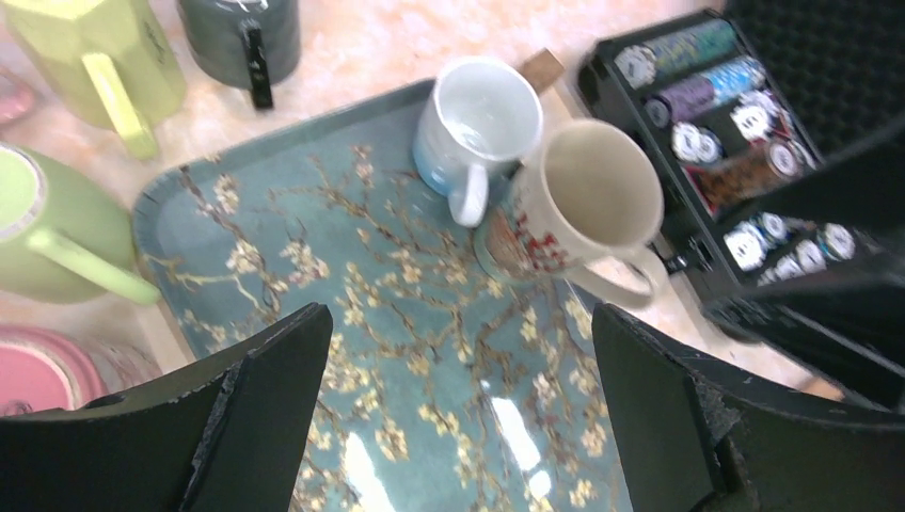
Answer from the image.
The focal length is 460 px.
Q: Which of the two gets the smaller horizontal pixel coordinate, the small wooden block at (541, 69) or the handle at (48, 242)?
A: The handle
Q: Is the claim 'the handle is not on the right side of the photo' correct?
A: Yes
Q: Suppose the picture is drawn on a screen starting at its bottom row. Which shows up first, the small wooden block at (541, 69) or the handle?
A: The handle
Q: If the small wooden block at (541, 69) and the handle were towed in a line straight toward the camera, would the small wooden block at (541, 69) be in front?
A: No
